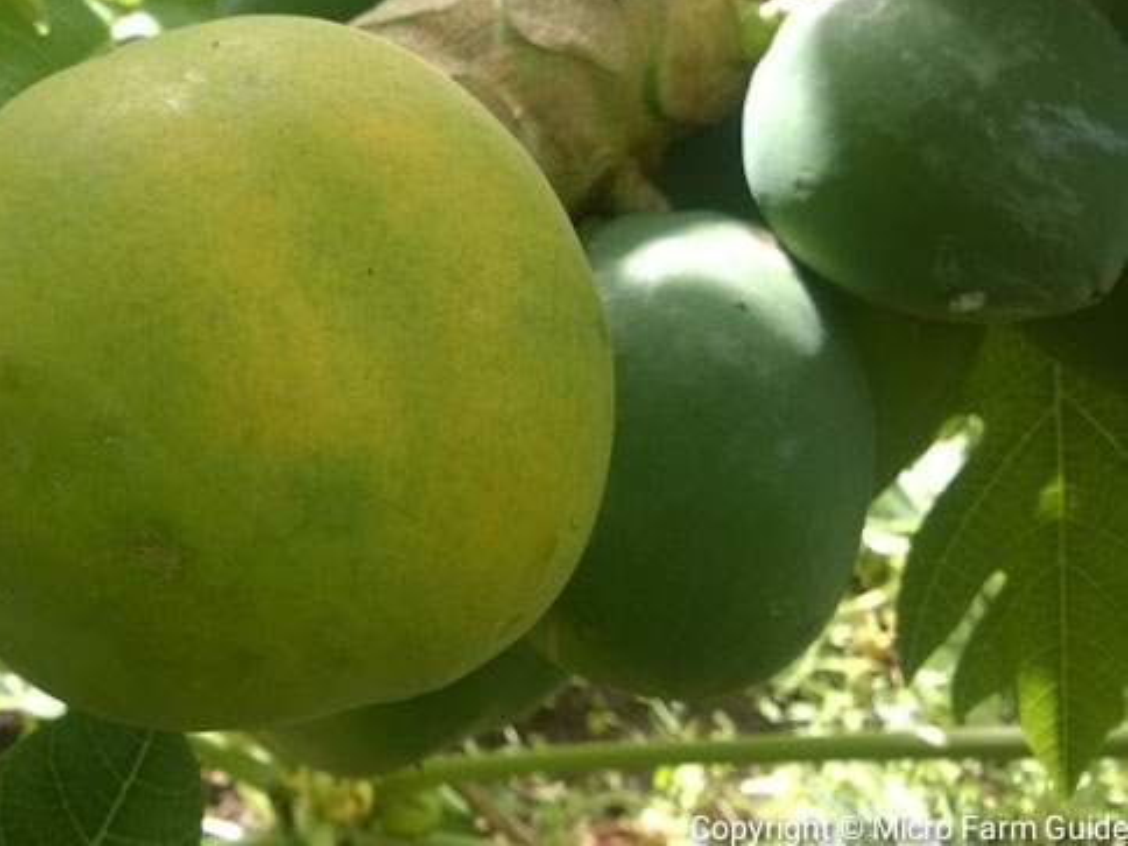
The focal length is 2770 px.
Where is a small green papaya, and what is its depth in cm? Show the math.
Pixel: (716, 464)
Opposite edges: (698, 698), (735, 222)
Apparent size = √((735 − 698)² + (698 − 222)²) = 477 px
Real size ≈ 10.4 cm
Depth = focal length × real size ÷ apparent size = 2770 × 10.4 ÷ 477 = 60.4 cm
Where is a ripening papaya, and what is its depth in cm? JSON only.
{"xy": [245, 381], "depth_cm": 50.7}
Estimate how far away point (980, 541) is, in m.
0.837
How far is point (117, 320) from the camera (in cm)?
51.1
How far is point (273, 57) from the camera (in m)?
0.547
